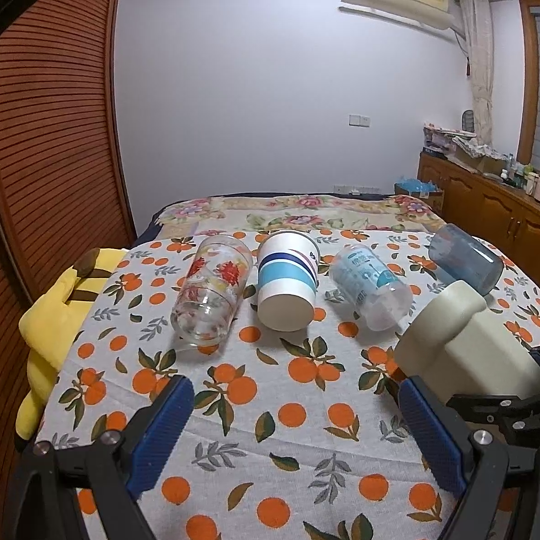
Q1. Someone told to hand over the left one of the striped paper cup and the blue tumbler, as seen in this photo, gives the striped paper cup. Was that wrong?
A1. no

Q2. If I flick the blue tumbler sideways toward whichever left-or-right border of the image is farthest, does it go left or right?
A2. left

